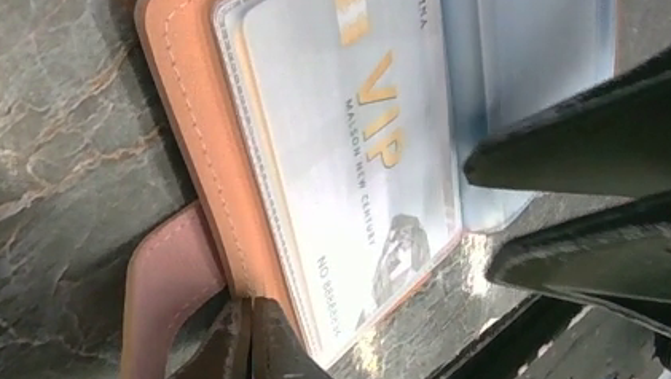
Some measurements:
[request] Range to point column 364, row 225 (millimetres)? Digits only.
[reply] 158
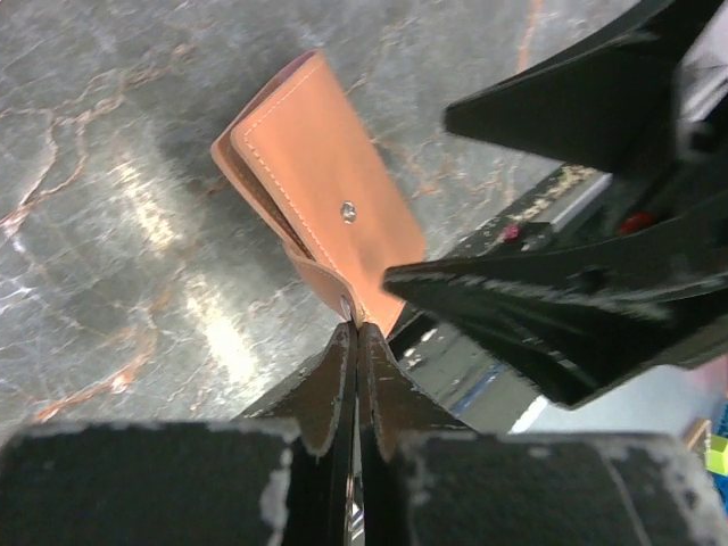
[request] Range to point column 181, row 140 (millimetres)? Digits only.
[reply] 185
